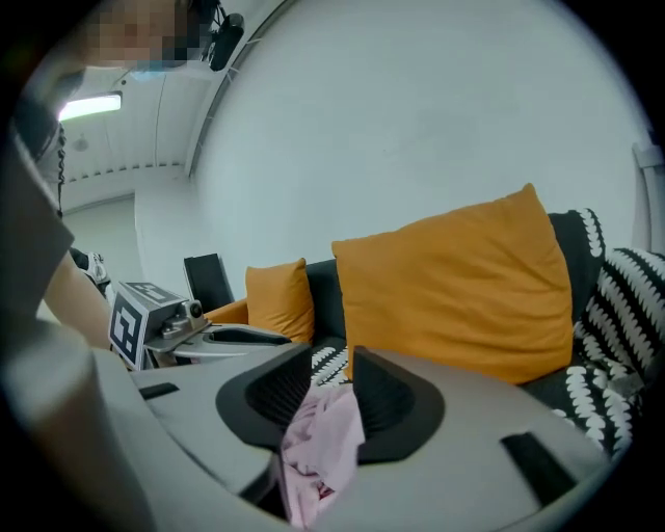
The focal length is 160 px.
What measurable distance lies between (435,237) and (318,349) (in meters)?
0.46

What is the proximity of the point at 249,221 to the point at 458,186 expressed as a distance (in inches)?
43.81

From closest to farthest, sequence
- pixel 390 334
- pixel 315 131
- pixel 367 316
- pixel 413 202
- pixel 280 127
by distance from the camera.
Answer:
pixel 390 334 < pixel 367 316 < pixel 413 202 < pixel 315 131 < pixel 280 127

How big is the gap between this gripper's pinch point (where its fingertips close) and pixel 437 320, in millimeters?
201

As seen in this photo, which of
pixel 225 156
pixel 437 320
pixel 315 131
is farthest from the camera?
pixel 225 156

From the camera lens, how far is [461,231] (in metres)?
0.20

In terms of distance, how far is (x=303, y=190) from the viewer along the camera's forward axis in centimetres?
64.0

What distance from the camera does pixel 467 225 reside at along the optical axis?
0.20 metres

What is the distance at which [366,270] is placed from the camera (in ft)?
0.99

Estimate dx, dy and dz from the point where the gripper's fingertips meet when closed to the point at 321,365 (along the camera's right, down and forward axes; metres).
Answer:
(-0.025, 0.231, 0.292)

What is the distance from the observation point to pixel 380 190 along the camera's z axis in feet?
1.47

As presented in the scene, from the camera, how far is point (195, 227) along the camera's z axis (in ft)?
6.68

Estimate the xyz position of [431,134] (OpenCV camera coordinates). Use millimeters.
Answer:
(272, -359, 314)

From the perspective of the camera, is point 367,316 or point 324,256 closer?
point 367,316

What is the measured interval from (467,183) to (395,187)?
0.648ft

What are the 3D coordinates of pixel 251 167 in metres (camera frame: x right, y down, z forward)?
(-0.525, -0.630, 0.855)

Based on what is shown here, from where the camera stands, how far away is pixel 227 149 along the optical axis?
3.463 ft

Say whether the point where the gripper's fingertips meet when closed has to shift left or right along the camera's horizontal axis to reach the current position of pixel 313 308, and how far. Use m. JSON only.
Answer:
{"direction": "left", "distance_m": 0.063}

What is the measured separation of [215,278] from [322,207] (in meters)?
1.57

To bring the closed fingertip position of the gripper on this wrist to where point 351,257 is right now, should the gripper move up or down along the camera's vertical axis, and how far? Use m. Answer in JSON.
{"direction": "up", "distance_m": 0.069}

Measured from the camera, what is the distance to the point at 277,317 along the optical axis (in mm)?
499

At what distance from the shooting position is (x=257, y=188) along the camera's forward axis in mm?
854

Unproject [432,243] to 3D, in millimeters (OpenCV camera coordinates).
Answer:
(161, -34, 227)

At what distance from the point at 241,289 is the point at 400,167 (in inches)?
58.20

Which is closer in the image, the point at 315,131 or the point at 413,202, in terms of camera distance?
the point at 413,202

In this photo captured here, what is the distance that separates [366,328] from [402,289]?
0.11 metres
